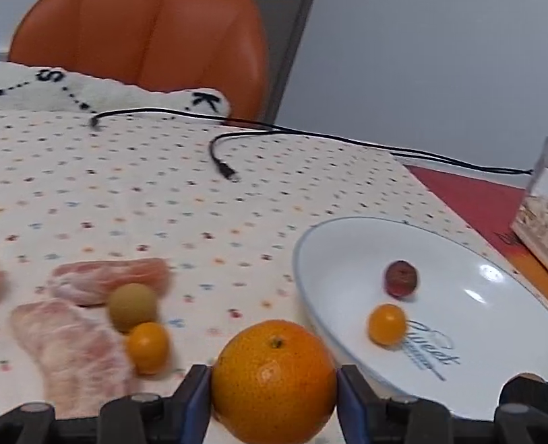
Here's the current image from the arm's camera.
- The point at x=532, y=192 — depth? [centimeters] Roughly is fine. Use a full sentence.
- Relative to the camera, the point at x=532, y=192 sits at a depth of 58 centimeters.
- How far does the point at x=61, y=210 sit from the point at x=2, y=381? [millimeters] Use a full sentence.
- Taking depth into account, the point at x=2, y=381 and the point at x=61, y=210 are 161 millimeters apart.
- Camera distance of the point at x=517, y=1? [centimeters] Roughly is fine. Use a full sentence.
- Measured from the camera, the point at x=517, y=1 is 100 centimeters away.
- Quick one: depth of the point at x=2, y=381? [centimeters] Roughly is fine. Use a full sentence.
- The camera sees the point at x=2, y=381 at a depth of 20 centimeters.
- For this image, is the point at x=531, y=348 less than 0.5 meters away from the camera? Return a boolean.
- True
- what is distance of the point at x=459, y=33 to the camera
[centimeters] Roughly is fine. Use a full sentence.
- The range from the camera to the point at x=459, y=33 is 116 centimeters.
